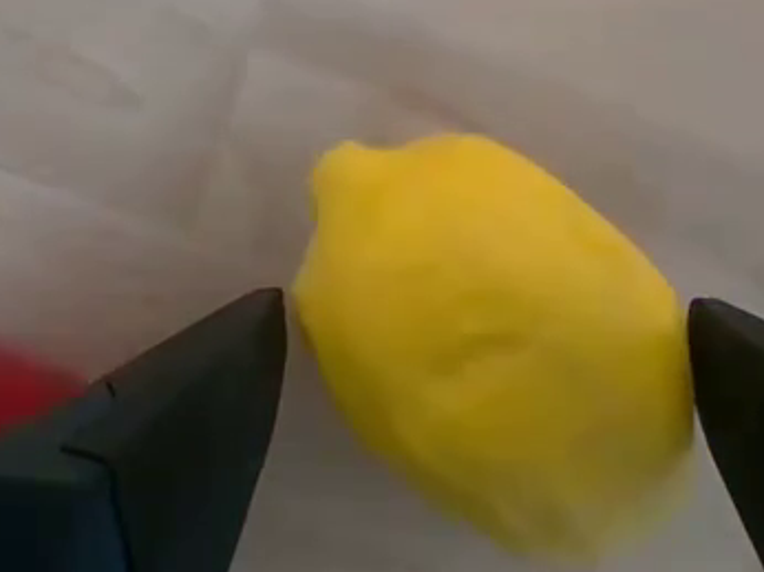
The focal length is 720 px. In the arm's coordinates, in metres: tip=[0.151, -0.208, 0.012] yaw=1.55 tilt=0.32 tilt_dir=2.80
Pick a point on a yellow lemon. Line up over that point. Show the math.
Yellow lemon: pixel (491, 339)
Going straight down, the gripper lands at: (495, 317)
Gap right in the image ≈ -0.004 m
Gap up in the image ≈ 0.000 m
Image right, in the arm's axes = (cos(yaw), sin(yaw)) = (cos(1.55), sin(1.55)) = (0.021, 1.000)
Image up, in the arm's axes = (-sin(yaw), cos(yaw)) = (-1.000, 0.021)
Move = gap right * image right + gap up * image up = -0.004 * (0.021, 1.000) + 0.000 * (-1.000, 0.021) = (0.000, -0.004) m
New position = tip + move = (0.151, -0.208) + (0.000, -0.004) = (0.151, -0.212) m
Length of the move = sqrt(0.000^2 + (-0.004)^2) = 0.004 m
Lined up to begin with (within 0.02 m)? 0.004 < 0.02, so yes
